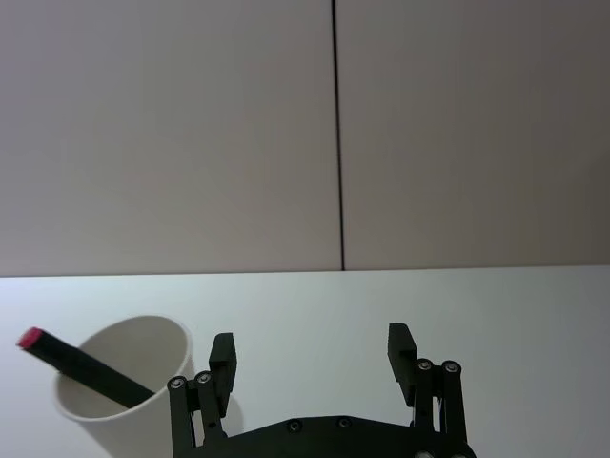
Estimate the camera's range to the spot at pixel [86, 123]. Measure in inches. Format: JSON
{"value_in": 15.3}
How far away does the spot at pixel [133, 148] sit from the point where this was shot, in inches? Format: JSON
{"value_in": 15.8}
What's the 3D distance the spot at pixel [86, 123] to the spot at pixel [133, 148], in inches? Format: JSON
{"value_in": 2.0}
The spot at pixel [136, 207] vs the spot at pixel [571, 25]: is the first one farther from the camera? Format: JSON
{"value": true}
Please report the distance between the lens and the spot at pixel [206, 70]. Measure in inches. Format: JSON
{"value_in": 14.0}
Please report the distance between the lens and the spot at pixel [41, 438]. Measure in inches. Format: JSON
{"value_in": 12.6}
